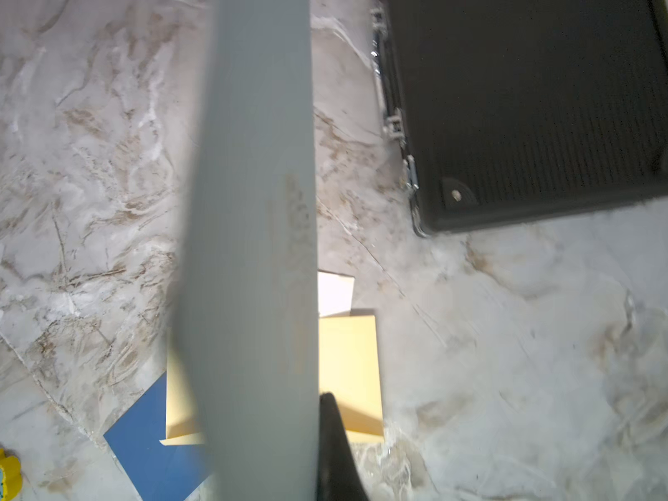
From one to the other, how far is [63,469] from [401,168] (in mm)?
500

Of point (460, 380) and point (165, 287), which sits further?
point (165, 287)

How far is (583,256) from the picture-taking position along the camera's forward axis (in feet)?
0.90

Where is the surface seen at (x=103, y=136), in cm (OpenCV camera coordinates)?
(-29.2, -13.4, 34.0)

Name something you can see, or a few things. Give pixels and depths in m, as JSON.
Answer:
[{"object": "black case", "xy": [532, 109], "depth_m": 0.230}, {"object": "envelope", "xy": [351, 368], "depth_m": 0.279}]

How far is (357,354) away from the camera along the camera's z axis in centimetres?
28.0

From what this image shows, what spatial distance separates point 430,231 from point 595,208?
12.0 centimetres

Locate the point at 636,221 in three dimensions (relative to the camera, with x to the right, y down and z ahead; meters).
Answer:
(0.278, -0.025, 0.273)

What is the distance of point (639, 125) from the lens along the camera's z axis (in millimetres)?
222

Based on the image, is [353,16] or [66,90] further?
[66,90]

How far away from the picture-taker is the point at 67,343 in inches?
12.70

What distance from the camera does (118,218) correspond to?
329 millimetres

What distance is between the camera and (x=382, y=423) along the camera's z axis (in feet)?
0.89

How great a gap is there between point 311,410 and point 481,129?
0.24 metres

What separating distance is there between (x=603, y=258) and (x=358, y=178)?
238mm

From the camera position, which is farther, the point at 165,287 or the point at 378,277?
the point at 165,287

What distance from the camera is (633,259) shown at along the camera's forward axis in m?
0.27

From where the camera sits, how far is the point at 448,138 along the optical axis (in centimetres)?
23.5
